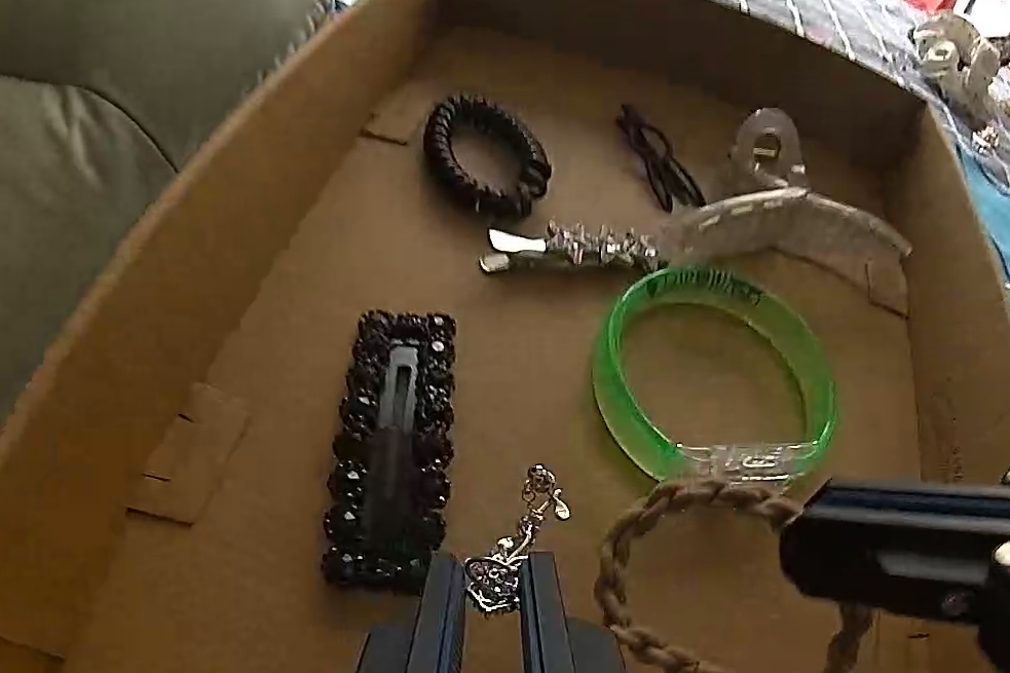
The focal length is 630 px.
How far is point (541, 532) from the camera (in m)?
0.157
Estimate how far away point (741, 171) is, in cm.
21.2
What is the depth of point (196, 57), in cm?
36.0
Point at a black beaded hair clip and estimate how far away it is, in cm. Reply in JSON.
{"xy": [393, 446], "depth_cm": 15.5}
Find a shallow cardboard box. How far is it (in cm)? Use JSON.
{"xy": [78, 618], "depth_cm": 12.4}
